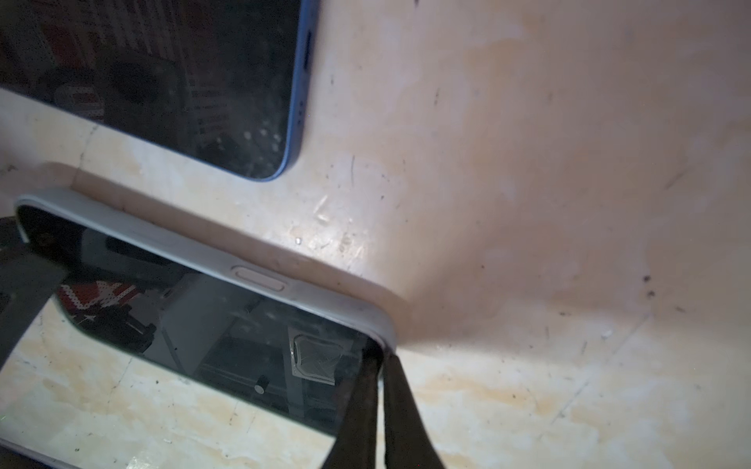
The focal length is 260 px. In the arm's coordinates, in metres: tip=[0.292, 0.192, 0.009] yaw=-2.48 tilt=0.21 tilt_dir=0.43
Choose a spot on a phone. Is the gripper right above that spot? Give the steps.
Phone: at (191, 74)
Where the gripper would land: (383, 348)
Offset right in the picture ~ -0.048 m
Offset up in the picture ~ 0.091 m
Picture right, in the arm's axes = (cos(yaw), sin(yaw)) = (cos(-2.48), sin(-2.48)) = (-0.789, -0.614)
Picture up, in the arm's axes = (-sin(yaw), cos(yaw)) = (0.614, -0.789)
Move = offset right * picture right + offset up * picture up = -0.048 * (-0.789, -0.614) + 0.091 * (0.614, -0.789) = (0.094, -0.042) m
New position = tip + move = (0.292, 0.192) + (0.094, -0.042) = (0.386, 0.150) m
Length of the move = sqrt(0.094**2 + (-0.042)**2) = 0.103 m
Lined up (within 0.02 m)? 0.103 >= 0.02, so no
